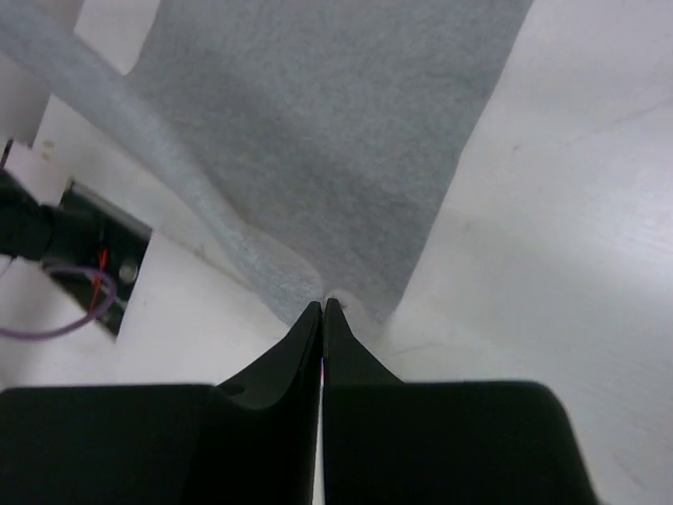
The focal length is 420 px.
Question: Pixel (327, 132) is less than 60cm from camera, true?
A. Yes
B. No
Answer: A

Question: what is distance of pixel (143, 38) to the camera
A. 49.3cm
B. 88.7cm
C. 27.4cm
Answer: A

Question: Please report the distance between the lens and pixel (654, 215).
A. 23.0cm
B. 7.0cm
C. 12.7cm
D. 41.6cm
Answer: A

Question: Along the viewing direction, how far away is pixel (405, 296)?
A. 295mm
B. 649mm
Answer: A

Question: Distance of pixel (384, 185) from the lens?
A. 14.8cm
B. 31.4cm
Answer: B

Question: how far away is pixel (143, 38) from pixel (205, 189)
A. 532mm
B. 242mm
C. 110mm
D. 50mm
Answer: B

